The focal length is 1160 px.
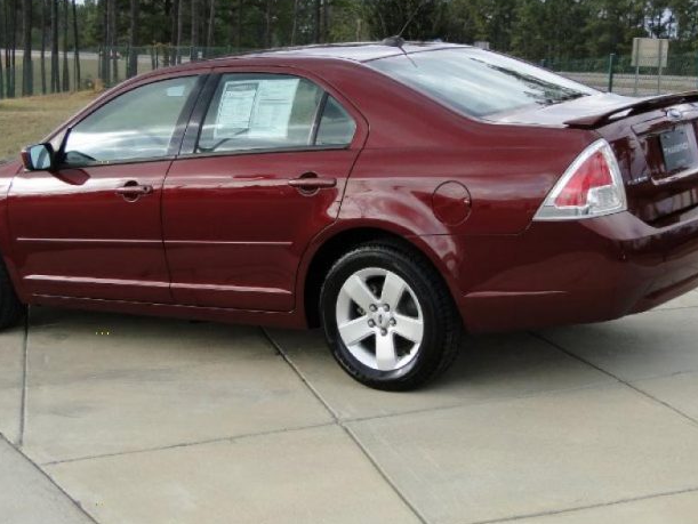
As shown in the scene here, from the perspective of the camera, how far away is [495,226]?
4.88 meters

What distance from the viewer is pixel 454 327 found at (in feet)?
16.8

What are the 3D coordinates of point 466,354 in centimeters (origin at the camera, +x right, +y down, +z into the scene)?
(60, 47, 593)

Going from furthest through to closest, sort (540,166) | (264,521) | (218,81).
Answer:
(218,81) > (540,166) > (264,521)

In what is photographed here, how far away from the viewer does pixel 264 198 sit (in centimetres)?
546

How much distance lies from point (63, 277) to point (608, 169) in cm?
305

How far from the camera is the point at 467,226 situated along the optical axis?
16.2 feet

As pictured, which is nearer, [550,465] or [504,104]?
[550,465]

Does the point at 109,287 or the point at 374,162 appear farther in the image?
the point at 109,287

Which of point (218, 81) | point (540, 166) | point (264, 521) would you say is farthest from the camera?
point (218, 81)

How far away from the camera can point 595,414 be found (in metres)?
4.95

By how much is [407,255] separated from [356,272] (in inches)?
10.5

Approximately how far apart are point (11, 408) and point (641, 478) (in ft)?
9.22

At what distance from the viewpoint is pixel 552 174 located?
188 inches

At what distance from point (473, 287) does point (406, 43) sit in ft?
5.89

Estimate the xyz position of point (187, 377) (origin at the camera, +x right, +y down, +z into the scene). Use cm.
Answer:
(-80, 57, 571)

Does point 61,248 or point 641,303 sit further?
point 61,248

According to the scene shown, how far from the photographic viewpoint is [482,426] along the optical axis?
4.86 m

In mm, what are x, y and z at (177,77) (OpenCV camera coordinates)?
(-894, -965, 6025)

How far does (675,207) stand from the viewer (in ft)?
16.9

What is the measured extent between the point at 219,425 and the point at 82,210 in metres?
1.70

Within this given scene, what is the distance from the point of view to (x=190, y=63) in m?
6.08

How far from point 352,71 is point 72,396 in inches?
79.8
